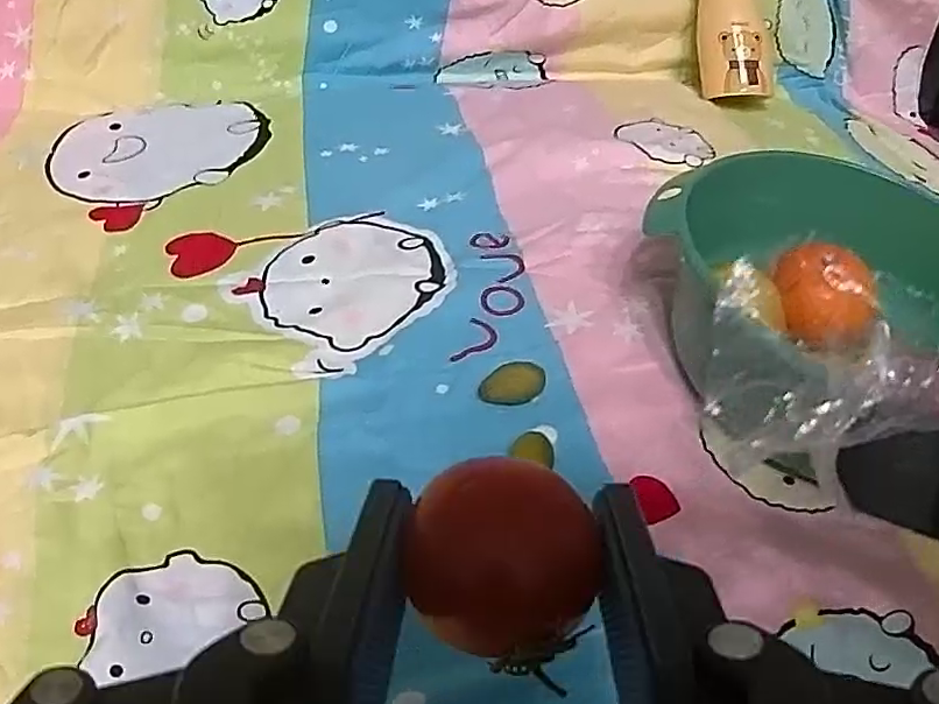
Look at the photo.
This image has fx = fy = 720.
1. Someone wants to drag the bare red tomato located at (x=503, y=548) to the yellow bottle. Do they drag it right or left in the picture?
Right
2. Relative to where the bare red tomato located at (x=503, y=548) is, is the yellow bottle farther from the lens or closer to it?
Farther
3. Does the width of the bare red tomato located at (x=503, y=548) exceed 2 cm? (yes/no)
Yes
